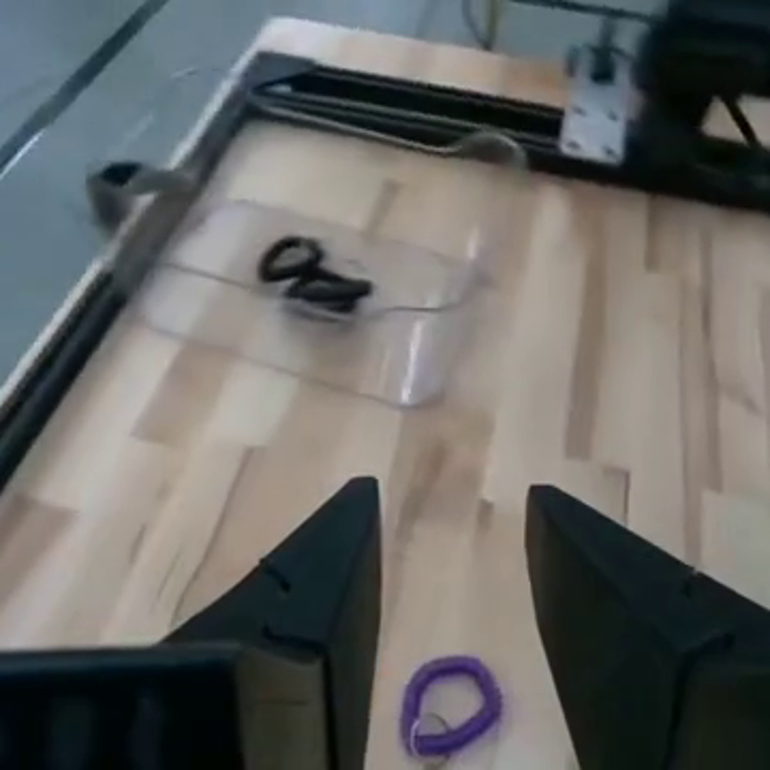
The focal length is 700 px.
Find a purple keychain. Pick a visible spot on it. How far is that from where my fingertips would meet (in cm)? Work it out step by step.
Where the fingertips would meet: pixel (463, 512), depth ≈ 11.0 cm
Purple keychain: pixel (443, 666), depth ≈ 35.3 cm
Ahead = object depth - fingertip depth = 35.3 - 11.0 = 24.3 cm
Right of the fingertips ≈ 1.3 cm
Down from the fingertips ≈ 12.1 cm
Total distance = √(ahead² + right² + down²) = √(24.3² + 1.3² + 12.1²) = 27.2 cm
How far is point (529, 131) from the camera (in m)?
0.620
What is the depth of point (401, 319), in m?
0.496
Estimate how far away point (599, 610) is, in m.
0.078
